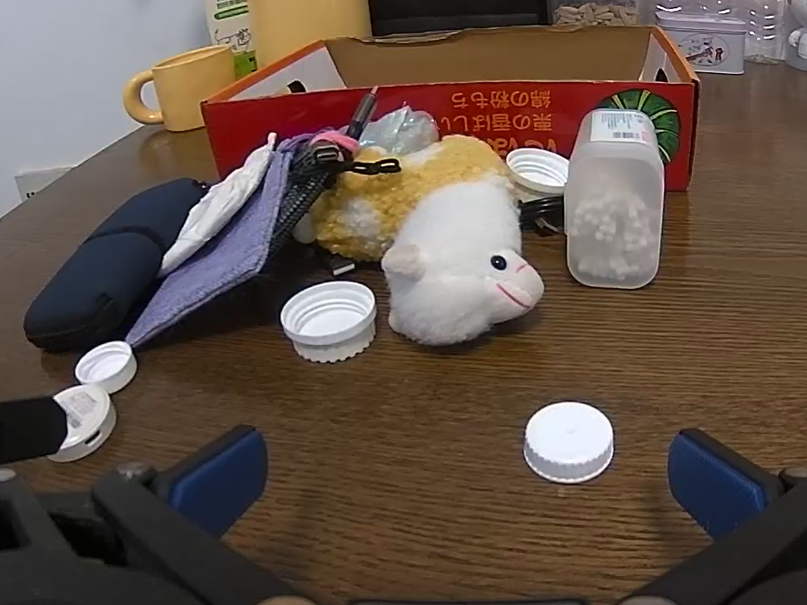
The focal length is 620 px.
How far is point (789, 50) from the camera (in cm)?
69.3
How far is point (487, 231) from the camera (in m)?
0.249
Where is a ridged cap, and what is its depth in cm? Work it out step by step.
Position in the image: (569, 441)
Edges: (522, 443), (614, 443)
Apparent size = 614 - 522 = 92 px
True size ≈ 2.9 cm
Depth = focal length · true size / apparent size = 620 · 2.9 / 92 = 19.5 cm
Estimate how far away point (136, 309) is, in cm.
29.6
